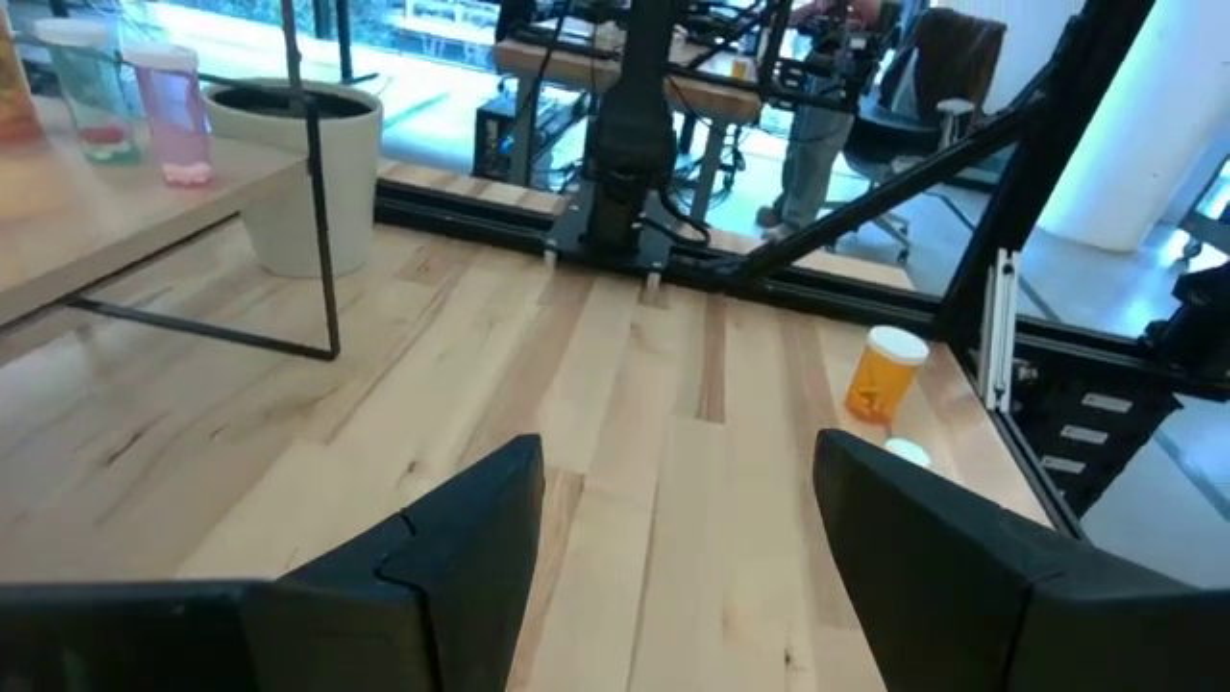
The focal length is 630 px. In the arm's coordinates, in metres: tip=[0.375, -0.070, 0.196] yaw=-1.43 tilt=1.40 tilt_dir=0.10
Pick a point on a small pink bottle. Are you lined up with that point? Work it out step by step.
Small pink bottle: pixel (168, 83)
Spot straight below the gripper: below the image
Gap right in the image ~ -0.220 m
Gap up in the image ~ 0.220 m
Image right, in the arm's axes = (cos(yaw), sin(yaw)) = (cos(-1.43), sin(-1.43)) = (0.140, -0.990)
Image up, in the arm's axes = (-sin(yaw), cos(yaw)) = (0.990, 0.140)
Move = gap right * image right + gap up * image up = -0.220 * (0.140, -0.990) + 0.220 * (0.990, 0.140) = (0.187, 0.249) m
Target = tip + move = (0.375, -0.070) + (0.187, 0.249) = (0.562, 0.179) m
Distance to move = sqrt(0.187**2 + 0.249**2) = 0.311 m
Lined up (within 0.02 m)? 0.311 >= 0.02, so no
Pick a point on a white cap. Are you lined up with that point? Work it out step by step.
White cap: pixel (890, 339)
Spot straight below the gripper: below the image
Gap right in the image ~ 0.224 m
Gap up in the image ~ 0.333 m
Image right, in the arm's axes = (cos(yaw), sin(yaw)) = (cos(-1.43), sin(-1.43)) = (0.140, -0.990)
Image up, in the arm's axes = (-sin(yaw), cos(yaw)) = (0.990, 0.140)
Move = gap right * image right + gap up * image up = 0.224 * (0.140, -0.990) + 0.333 * (0.990, 0.140) = (0.361, -0.175) m
Target = tip + move = (0.375, -0.070) + (0.361, -0.175) = (0.736, -0.245) m
Distance to move = sqrt(0.361**2 + (-0.175)**2) = 0.401 m
Lined up (within 0.02 m)? 0.401 >= 0.02, so no
